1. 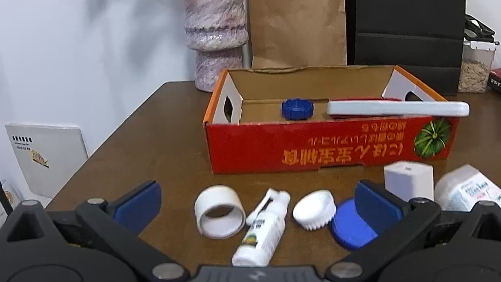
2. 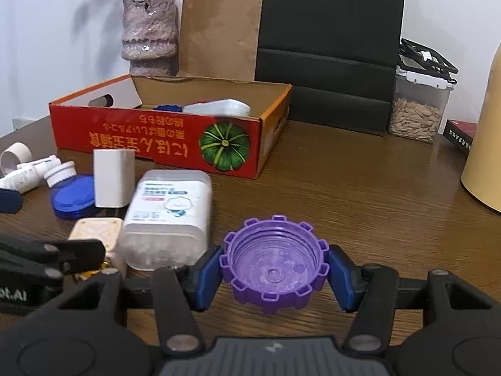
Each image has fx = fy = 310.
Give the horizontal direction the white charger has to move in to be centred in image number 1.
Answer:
Left.
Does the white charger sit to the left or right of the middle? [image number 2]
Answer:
Left.
